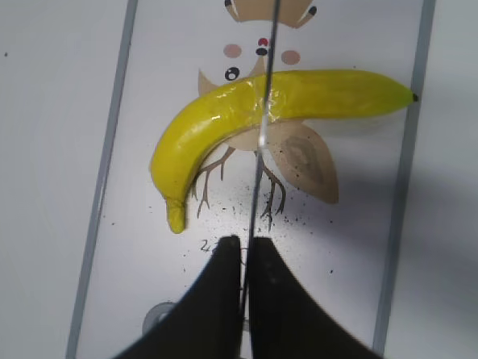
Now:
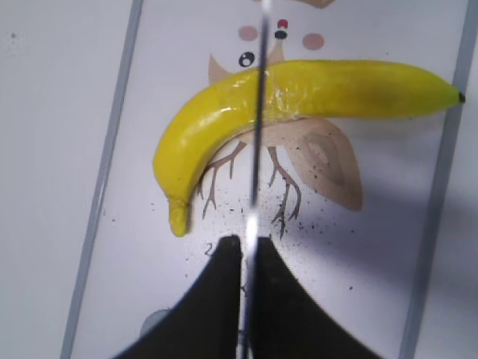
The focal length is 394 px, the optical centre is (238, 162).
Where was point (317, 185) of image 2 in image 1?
[299, 183]
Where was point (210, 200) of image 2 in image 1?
[204, 200]
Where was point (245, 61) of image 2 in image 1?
[231, 75]
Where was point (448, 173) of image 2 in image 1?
[411, 167]
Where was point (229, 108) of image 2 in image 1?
[218, 116]
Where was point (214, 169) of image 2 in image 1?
[206, 172]
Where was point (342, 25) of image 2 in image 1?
[314, 41]
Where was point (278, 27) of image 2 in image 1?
[259, 45]
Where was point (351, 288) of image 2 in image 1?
[331, 271]
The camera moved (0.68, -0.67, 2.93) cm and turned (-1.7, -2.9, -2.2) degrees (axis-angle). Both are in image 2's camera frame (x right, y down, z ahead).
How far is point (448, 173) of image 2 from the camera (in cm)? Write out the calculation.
Same point in image 1: (411, 167)
Lens distortion: small
Corrected for the turn = (411, 167) rotated by (1.7, 2.9, 2.2) degrees = (435, 162)
Disparity in x = 435 − 448 = -13 px
Pixels from centre = 435 − 238 = 197 px
Depth = (focal length × move right − pixels from centre × move ahead) ÷ disparity = (394 × 0.68 − 197 × 2.93) ÷ (-13) = (267.92 − 577.21) ÷ (-13) = -309.29 ÷ (-13) = 23.8 cm
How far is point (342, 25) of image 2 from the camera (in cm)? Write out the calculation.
Same point in image 1: (314, 41)
Lens distortion: small
Corrected for the turn = (314, 41) rotated by (1.7, 2.9, 2.2) degrees = (341, 30)
Disparity in y = 30 − 25 = 5 px, too small to triangulate
Depth ≈ 24.9 cm
